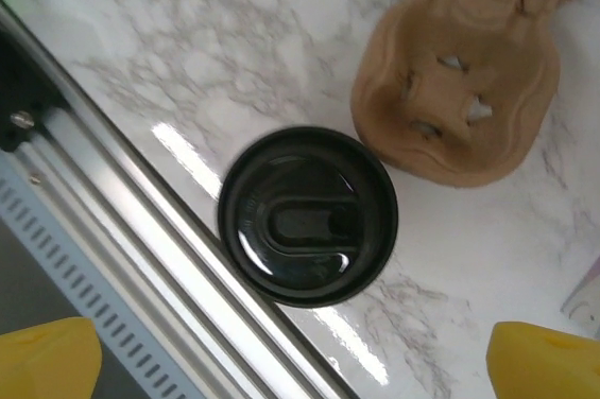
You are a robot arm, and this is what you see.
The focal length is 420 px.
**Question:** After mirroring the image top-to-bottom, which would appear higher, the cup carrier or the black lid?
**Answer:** The black lid.

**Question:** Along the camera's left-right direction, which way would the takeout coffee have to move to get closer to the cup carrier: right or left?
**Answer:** Right.

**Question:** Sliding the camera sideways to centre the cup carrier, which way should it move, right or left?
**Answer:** Right.

